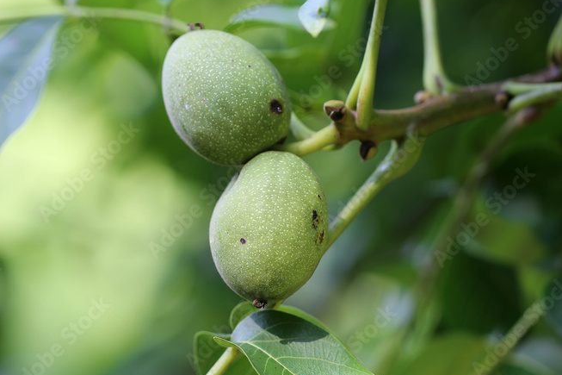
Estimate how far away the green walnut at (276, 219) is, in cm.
62.9
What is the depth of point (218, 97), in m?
0.644
